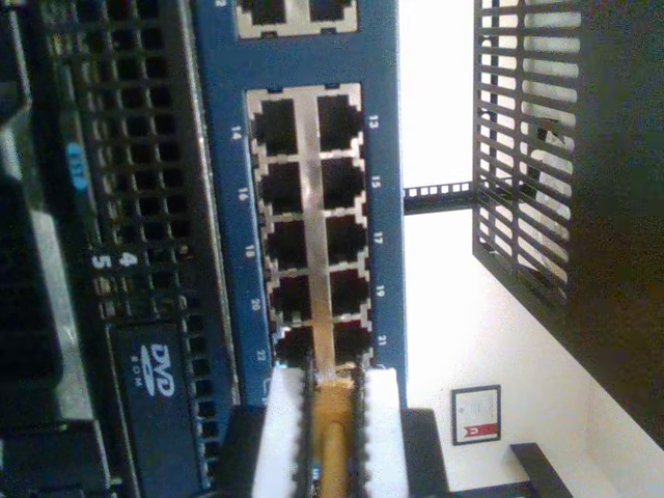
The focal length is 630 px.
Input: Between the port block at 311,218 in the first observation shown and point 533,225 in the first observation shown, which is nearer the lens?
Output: the port block at 311,218 in the first observation shown
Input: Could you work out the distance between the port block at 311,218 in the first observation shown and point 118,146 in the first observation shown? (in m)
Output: 0.046 meters
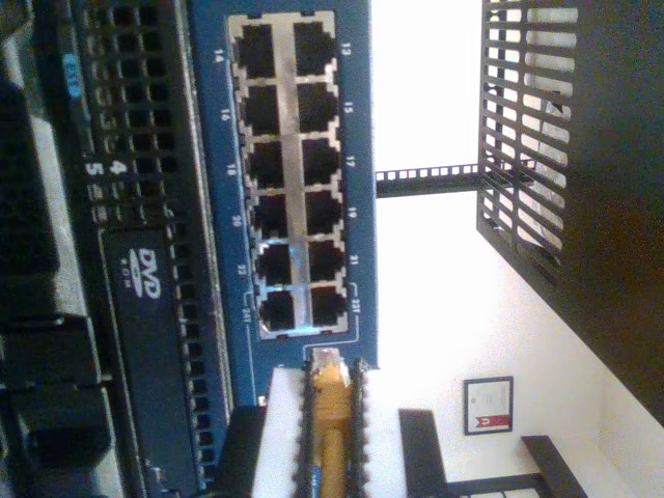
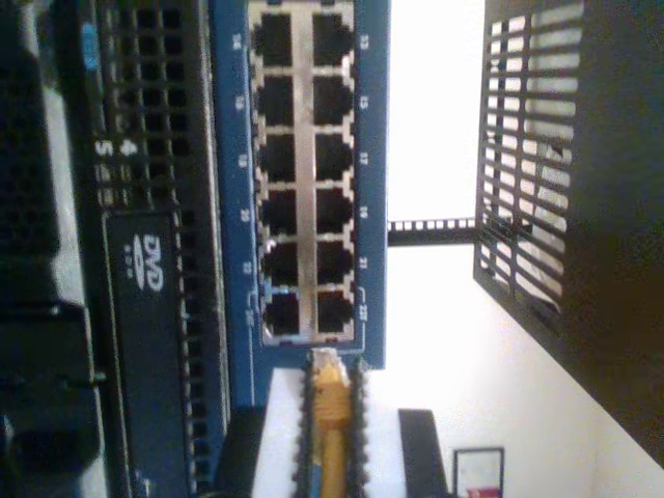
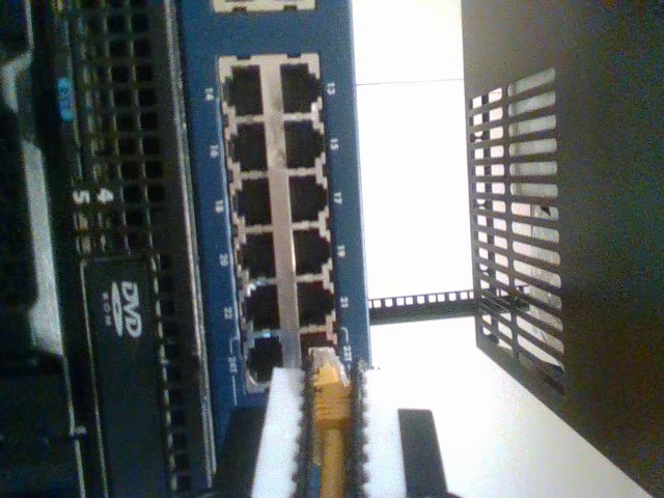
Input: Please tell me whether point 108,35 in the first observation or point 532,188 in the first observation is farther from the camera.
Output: point 532,188 in the first observation
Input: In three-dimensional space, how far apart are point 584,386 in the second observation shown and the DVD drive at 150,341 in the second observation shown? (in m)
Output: 3.470 meters
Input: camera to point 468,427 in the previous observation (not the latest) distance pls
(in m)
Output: 3.090 meters
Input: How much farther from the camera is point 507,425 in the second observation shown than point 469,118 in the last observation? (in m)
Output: 2.881 meters
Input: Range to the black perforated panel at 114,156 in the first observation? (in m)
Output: 0.128 meters
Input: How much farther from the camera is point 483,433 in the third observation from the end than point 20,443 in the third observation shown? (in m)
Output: 3.236 meters
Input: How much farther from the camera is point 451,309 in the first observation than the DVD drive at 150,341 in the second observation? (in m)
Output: 2.783 meters
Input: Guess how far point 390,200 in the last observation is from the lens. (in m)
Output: 1.093 meters
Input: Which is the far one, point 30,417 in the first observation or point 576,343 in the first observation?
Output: point 576,343 in the first observation
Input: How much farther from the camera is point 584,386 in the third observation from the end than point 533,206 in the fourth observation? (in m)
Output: 2.861 meters
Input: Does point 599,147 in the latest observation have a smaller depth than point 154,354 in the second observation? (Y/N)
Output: N
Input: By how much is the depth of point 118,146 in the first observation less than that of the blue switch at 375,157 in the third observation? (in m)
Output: 0.036 meters
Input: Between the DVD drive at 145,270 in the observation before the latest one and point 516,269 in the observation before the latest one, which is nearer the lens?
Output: the DVD drive at 145,270 in the observation before the latest one
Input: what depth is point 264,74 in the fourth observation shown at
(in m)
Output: 0.162 meters
